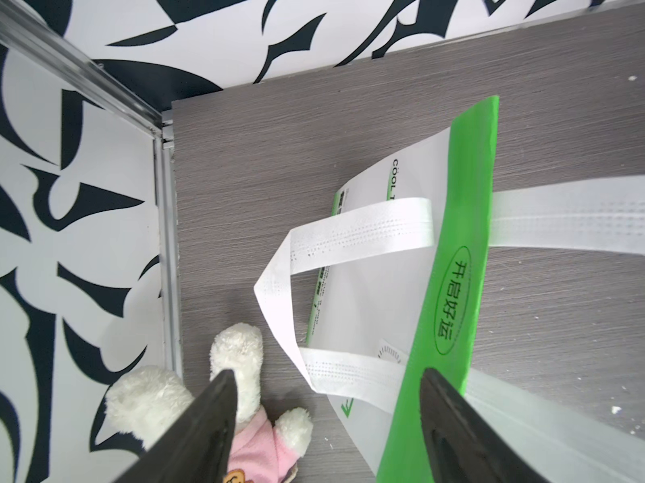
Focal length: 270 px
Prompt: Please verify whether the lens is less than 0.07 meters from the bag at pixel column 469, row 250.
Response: No.

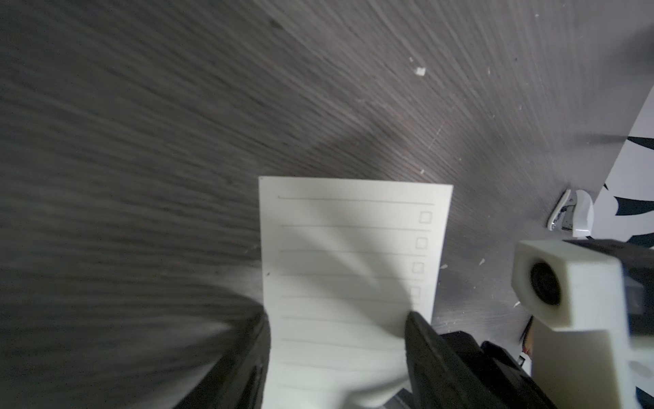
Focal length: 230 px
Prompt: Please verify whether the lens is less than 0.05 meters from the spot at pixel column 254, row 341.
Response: No.

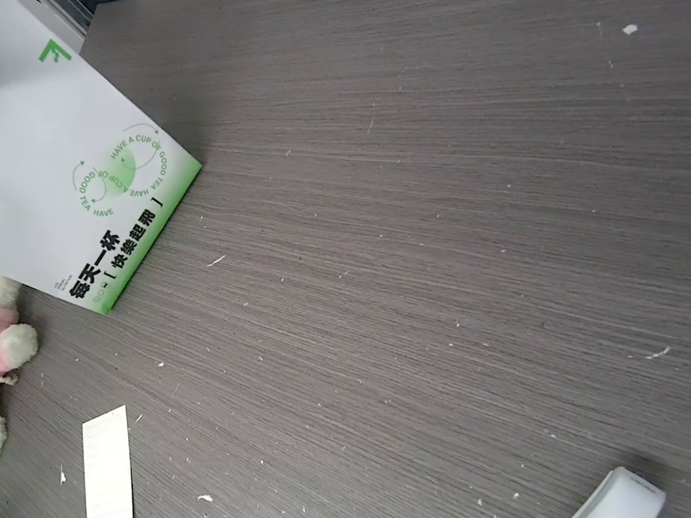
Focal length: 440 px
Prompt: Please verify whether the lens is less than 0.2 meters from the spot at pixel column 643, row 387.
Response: No.

